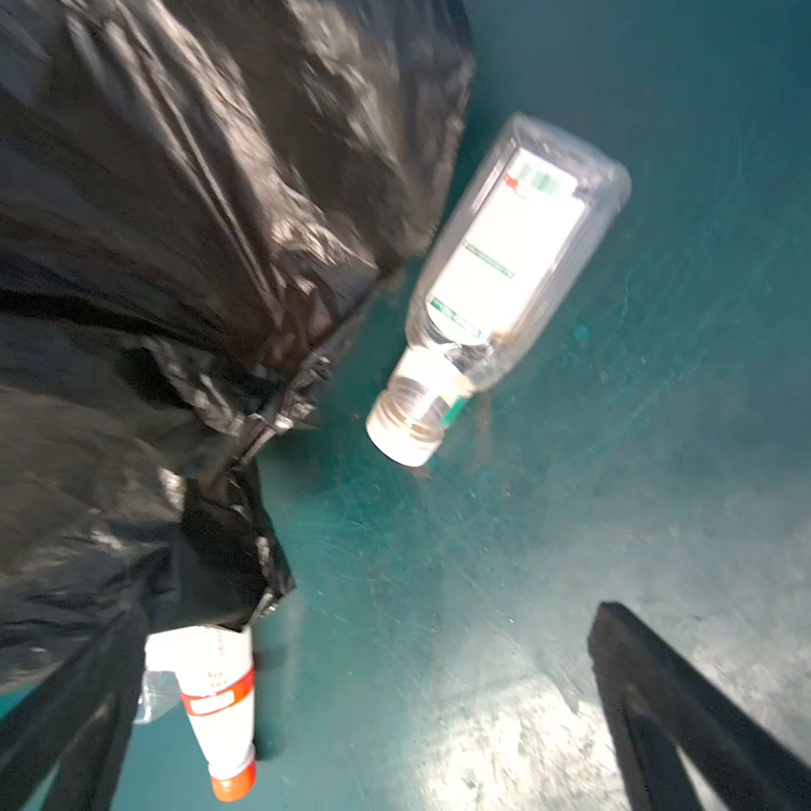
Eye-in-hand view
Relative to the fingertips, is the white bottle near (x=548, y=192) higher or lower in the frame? Higher
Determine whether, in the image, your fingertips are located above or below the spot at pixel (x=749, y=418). Below
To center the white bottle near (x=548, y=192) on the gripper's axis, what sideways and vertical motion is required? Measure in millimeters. Right by 80 mm / up by 67 mm
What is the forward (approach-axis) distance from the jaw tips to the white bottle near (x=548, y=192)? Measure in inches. 5.2 in
